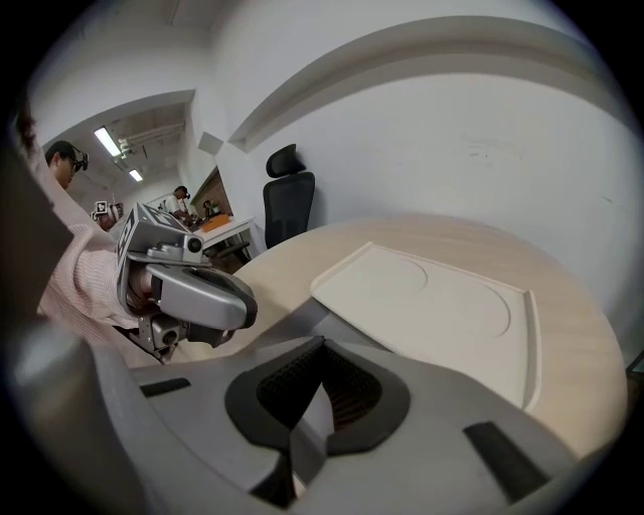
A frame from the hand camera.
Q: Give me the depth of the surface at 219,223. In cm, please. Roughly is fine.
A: Somewhere near 116 cm.
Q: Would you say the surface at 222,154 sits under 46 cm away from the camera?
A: No
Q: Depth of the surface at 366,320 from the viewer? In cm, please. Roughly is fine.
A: I'd say 14 cm.
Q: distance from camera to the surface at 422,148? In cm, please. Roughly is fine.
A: The camera is 47 cm from the surface at 422,148.
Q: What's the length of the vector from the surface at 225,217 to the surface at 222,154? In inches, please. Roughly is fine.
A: 24 in
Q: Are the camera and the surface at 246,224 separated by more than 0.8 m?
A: Yes
